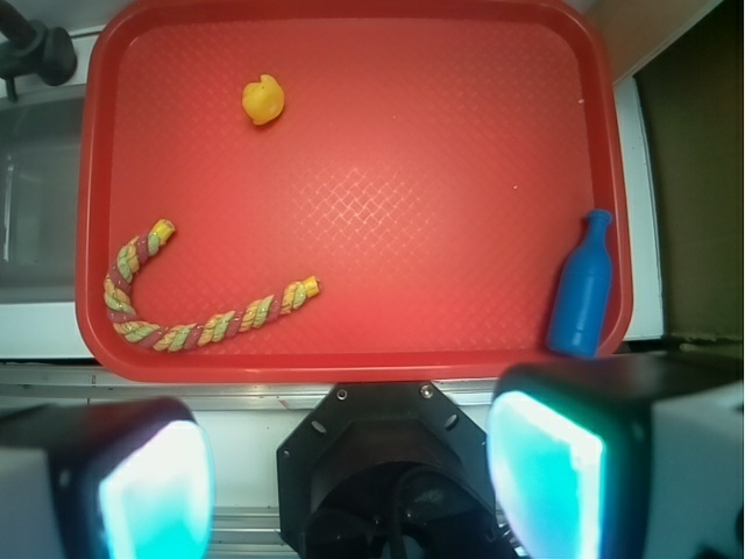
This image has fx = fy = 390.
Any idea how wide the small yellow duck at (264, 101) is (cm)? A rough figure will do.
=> Best guess: 3 cm.
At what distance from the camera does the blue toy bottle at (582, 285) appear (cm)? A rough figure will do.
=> The depth is 27 cm.
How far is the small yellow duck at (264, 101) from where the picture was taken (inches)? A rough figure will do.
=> I'd estimate 11 in.
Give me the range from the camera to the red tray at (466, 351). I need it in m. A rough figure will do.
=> It's 0.29 m away.
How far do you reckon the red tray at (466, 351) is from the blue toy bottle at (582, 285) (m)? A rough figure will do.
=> Around 0.10 m, point to point.
